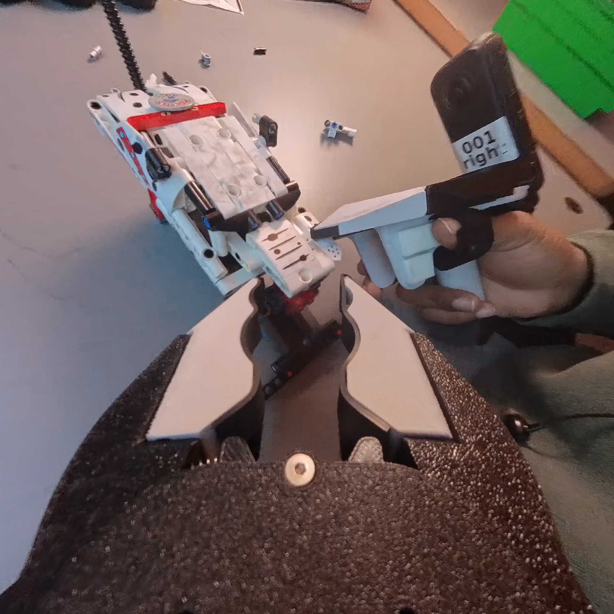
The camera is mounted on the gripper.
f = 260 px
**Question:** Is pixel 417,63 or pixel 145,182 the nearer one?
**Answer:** pixel 145,182

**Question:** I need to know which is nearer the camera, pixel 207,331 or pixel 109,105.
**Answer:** pixel 207,331

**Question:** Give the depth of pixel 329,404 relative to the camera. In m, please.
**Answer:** approximately 0.188 m

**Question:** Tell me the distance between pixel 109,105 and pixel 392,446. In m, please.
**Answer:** approximately 0.199 m

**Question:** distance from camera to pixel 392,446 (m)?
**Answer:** approximately 0.064 m

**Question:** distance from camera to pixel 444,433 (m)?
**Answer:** approximately 0.063 m

